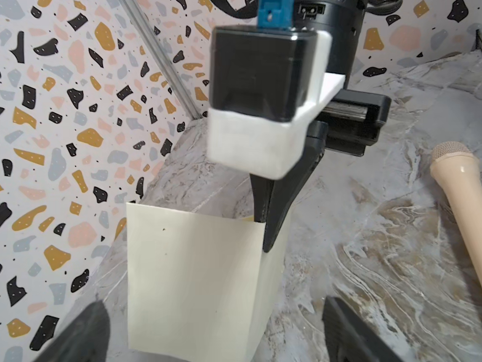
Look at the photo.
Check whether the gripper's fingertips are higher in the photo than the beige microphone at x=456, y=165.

no

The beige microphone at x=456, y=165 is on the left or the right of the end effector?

right

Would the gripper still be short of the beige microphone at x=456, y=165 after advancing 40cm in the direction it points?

no

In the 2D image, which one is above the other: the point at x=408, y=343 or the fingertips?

the fingertips

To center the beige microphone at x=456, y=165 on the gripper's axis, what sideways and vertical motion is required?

right by 29.8cm and down by 7.5cm

